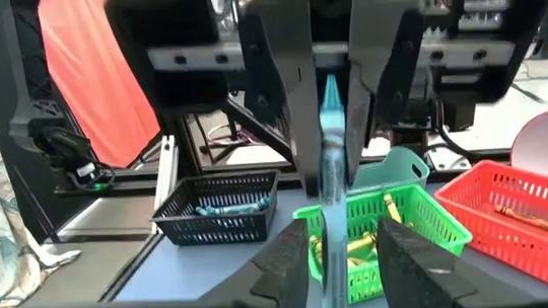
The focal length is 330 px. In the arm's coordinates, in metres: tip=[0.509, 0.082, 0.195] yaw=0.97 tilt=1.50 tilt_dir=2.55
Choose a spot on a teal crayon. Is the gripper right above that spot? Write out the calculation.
Teal crayon: at (331, 252)
Going straight down, the gripper lands at: (342, 236)
Error right in the image ≈ -0.004 m
Error up in the image ≈ 0.000 m
Image right, in the arm's axes = (cos(yaw), sin(yaw)) = (cos(0.97), sin(0.97)) = (0.565, 0.825)
Image up, in the arm's axes = (-sin(yaw), cos(yaw)) = (-0.825, 0.565)
Move = error right × image right + error up × image up = -0.004 × (0.565, 0.825) + 0.000 × (-0.825, 0.565) = (-0.002, -0.003) m
Target = tip + move = (0.509, 0.082) + (-0.002, -0.003) = (0.507, 0.079) m
Length of the move = √((-0.002)² + (-0.003)²) = 0.004 m
Lined up (within 0.02 m)? 0.004 < 0.02, so yes
